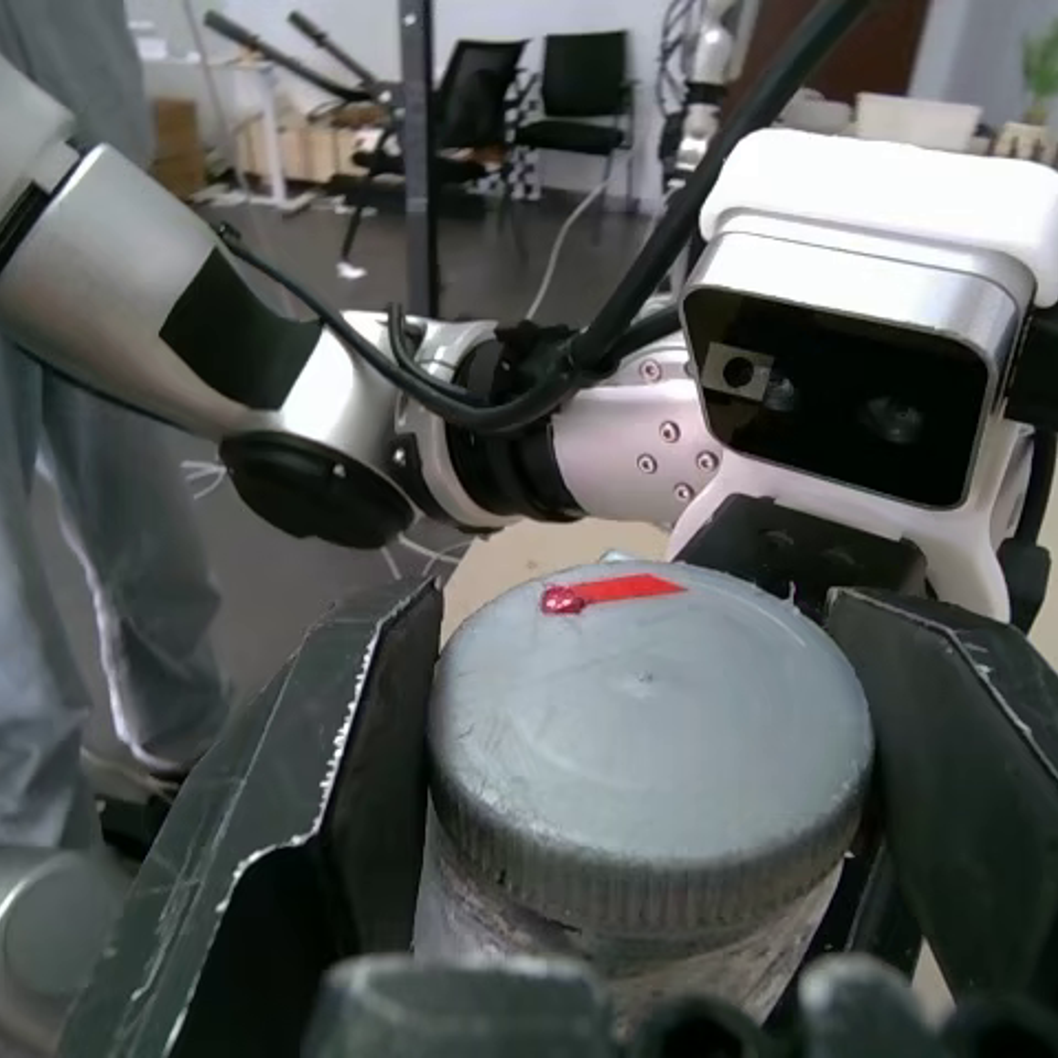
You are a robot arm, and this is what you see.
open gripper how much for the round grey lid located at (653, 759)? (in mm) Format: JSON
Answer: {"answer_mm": 41}
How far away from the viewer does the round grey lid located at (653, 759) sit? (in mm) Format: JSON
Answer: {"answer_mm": 78}
